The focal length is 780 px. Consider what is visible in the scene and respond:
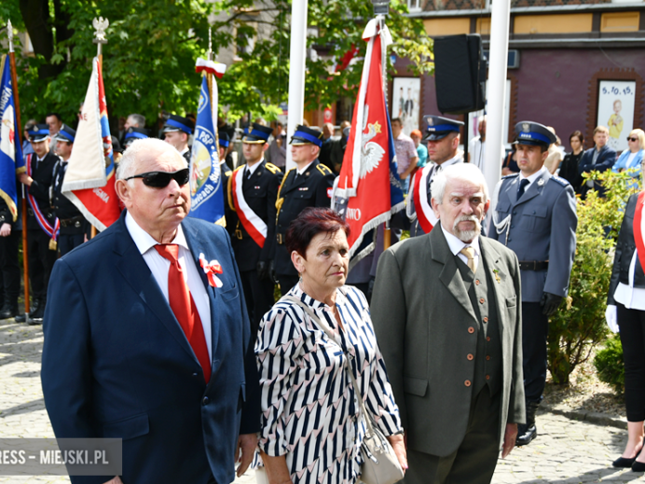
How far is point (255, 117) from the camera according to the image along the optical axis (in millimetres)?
15418

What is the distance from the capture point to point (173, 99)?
13590 mm

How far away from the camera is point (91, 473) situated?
2671 millimetres

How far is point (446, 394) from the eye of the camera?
11.8ft

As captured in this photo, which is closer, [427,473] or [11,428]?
[427,473]

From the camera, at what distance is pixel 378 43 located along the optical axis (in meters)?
6.97

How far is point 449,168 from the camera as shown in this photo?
12.5 ft

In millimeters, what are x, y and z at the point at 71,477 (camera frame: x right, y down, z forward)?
(-900, 845, 2775)

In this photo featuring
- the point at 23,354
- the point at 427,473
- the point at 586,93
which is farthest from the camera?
the point at 586,93

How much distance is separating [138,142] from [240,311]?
0.78 m

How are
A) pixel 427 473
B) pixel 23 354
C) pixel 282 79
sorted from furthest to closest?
pixel 282 79
pixel 23 354
pixel 427 473

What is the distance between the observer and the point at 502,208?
597 cm

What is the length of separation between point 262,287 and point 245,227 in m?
0.70

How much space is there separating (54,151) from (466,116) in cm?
633

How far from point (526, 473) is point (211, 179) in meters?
4.60

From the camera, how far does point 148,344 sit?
275 centimetres

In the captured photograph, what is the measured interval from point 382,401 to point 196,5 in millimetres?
11906

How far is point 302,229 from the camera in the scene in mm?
3286

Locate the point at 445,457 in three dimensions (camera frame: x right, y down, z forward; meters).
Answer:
(0.57, 1.00, 3.63)

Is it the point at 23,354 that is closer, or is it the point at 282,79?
the point at 23,354

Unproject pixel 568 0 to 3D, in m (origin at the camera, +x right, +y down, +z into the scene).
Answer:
(7.44, -7.31, 23.75)

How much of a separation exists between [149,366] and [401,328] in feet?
4.40

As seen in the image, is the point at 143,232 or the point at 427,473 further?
the point at 427,473
